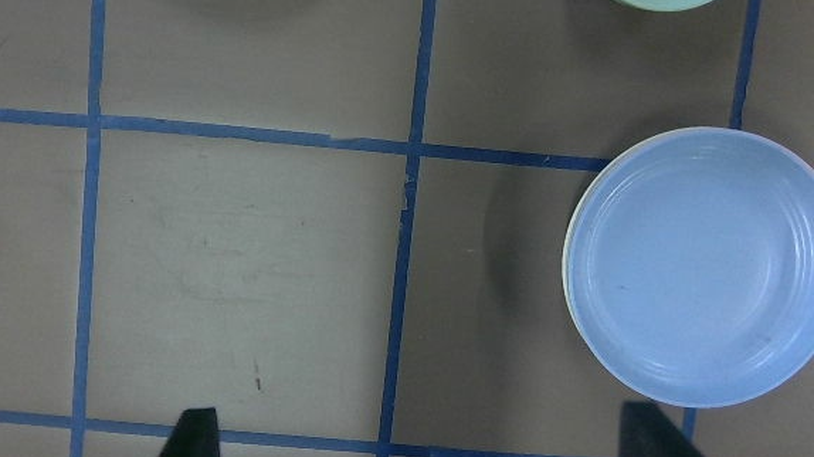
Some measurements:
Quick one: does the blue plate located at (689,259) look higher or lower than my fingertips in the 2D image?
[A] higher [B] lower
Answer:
A
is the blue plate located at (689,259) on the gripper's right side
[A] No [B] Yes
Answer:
B
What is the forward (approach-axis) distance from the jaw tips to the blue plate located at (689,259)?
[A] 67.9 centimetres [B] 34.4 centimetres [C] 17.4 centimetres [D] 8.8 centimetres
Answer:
B
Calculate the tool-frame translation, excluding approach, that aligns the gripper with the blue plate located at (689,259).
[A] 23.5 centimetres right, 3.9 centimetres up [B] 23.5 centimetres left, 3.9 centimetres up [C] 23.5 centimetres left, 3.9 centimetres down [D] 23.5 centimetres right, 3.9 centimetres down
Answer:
D
